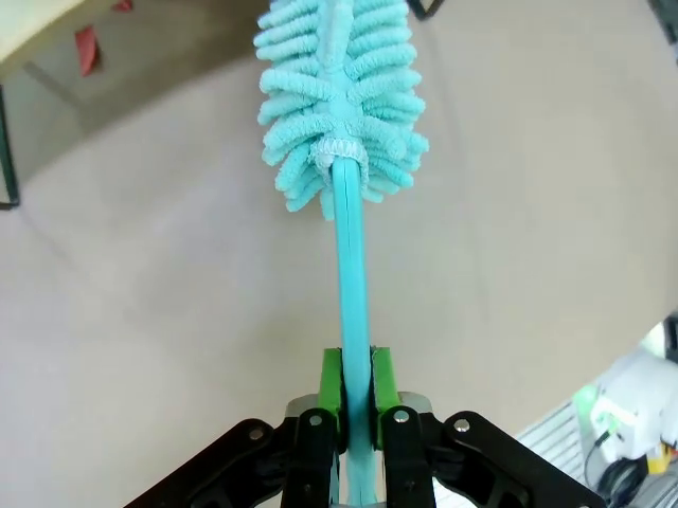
(1) What's the distance between the teal duster @ (339, 95) and the point at (207, 71) in cm? Digits only.
Solution: 20.8
(2) What is the distance between the point at (189, 105) and the point at (250, 180), measured point to point in cm? Digits only.
Solution: 8.1
(3) ok so the teal duster @ (339, 95) and the point at (538, 479), which one is further away from the camera in this shot
Solution: teal duster @ (339, 95)
(4) Distance from the point at (414, 277) to the point at (538, 479) in cm? Digits only.
Solution: 23.2
(5) Need depth of the point at (250, 180) from the camera. Measure in cm. Digits only.
Solution: 28.1
(6) Depth to the point at (207, 71), please. Measure in cm. Digits only.
Solution: 27.0
(7) Along the camera's viewing axis, how much farther is the point at (634, 228) than the point at (189, 105) in cm? Digits only.
Solution: 7.1
(8) For this image, determine the depth of the point at (414, 277). Measure in cm. Digits only.
Solution: 30.5
